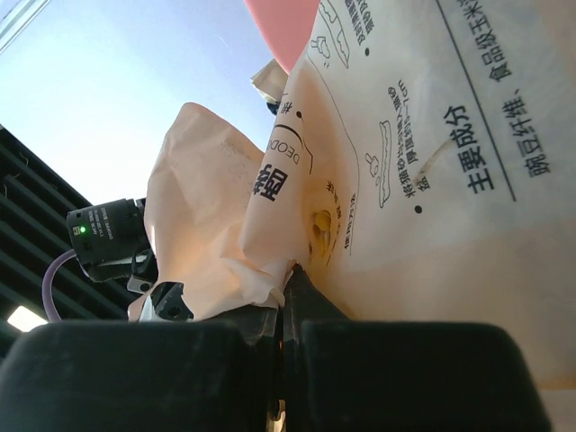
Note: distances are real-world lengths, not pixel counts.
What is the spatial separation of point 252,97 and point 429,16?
0.89 metres

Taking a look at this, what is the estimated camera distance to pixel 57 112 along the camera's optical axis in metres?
0.91

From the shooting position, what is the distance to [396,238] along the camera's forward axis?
102mm

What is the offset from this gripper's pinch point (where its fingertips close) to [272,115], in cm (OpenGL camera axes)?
(-4.4, 28.9, -80.5)

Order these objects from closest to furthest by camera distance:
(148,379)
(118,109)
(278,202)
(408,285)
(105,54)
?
(148,379) → (408,285) → (278,202) → (105,54) → (118,109)

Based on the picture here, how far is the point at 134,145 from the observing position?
3.216 ft

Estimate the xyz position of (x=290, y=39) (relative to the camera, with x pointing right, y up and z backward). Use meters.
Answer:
(0.001, 0.136, -0.271)

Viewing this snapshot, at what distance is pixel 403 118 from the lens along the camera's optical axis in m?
0.10

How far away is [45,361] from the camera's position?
3.2 centimetres

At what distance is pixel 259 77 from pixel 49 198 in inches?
64.01

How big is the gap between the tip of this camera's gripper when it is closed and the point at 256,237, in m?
0.03

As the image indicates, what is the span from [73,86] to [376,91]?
1.01 metres

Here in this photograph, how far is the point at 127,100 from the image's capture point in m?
0.92

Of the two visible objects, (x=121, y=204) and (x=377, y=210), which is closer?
(x=377, y=210)

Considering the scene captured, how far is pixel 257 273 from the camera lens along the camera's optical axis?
0.11 m

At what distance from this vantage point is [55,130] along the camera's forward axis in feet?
3.08

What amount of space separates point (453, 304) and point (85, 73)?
1.03 metres

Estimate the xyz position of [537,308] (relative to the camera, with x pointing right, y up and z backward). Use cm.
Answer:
(5.6, -2.1, -7.9)

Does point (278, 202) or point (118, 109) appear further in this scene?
point (118, 109)

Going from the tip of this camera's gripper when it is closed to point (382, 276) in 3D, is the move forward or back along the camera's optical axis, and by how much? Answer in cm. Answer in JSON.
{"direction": "back", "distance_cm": 4.4}

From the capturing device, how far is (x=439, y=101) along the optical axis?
0.09 meters

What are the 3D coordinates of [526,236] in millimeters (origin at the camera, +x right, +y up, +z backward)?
(53, -5, -78)

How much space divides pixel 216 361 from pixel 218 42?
3.086ft

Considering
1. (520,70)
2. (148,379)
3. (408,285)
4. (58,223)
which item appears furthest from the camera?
(58,223)

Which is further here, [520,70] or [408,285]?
[408,285]

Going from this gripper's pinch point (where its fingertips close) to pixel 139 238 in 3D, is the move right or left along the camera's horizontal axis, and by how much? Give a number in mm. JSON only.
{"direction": "left", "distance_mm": 118}

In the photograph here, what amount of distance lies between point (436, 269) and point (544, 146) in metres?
0.04
